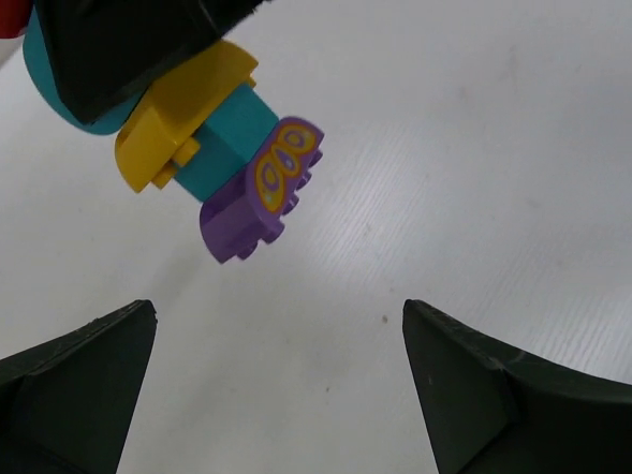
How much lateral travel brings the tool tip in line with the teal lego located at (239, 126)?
0.012 m left.

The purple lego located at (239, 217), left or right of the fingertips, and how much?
Close to 0.012 m left.

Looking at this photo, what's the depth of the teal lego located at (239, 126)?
Around 0.143 m.

